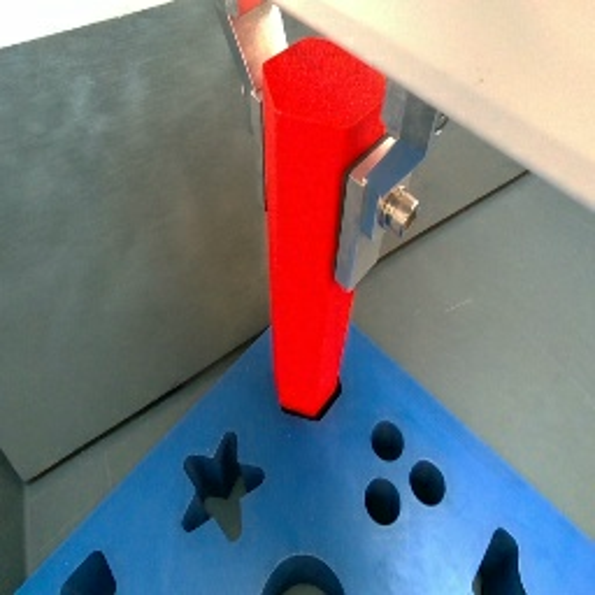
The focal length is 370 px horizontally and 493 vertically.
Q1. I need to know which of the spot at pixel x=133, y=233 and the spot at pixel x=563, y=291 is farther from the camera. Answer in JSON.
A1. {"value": "spot at pixel x=563, y=291"}

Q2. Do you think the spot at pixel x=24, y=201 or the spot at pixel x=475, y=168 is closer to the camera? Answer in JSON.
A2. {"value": "spot at pixel x=24, y=201"}

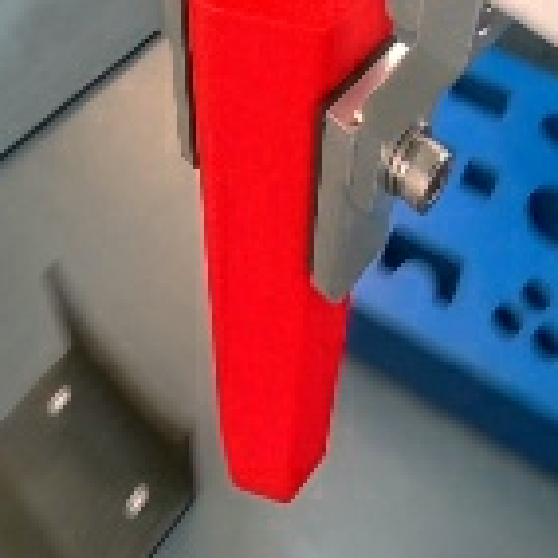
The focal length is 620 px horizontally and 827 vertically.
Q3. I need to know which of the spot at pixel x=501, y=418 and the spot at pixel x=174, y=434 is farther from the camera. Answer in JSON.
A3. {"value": "spot at pixel x=501, y=418"}

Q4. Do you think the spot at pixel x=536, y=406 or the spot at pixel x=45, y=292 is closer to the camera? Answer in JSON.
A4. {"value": "spot at pixel x=536, y=406"}

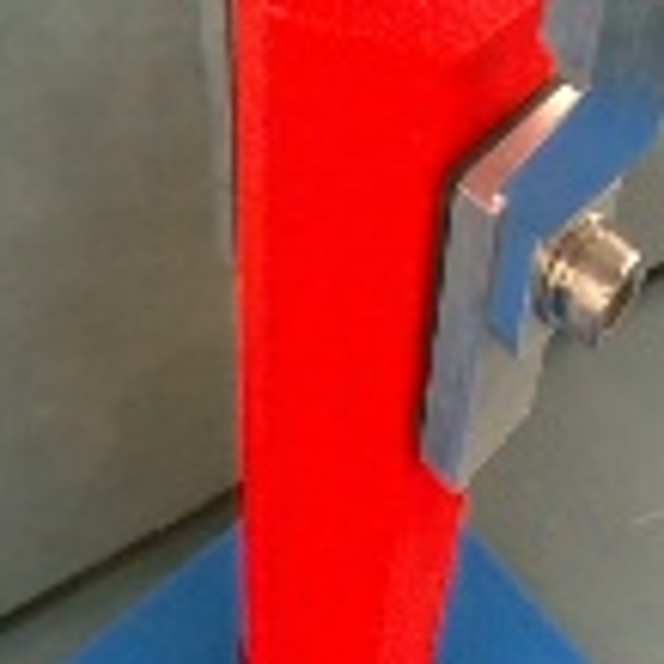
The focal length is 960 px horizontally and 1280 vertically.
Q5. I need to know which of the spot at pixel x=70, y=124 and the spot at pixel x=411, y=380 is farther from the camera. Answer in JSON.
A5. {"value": "spot at pixel x=70, y=124"}

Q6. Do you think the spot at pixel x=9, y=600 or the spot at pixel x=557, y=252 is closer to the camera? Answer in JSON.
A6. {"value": "spot at pixel x=557, y=252"}

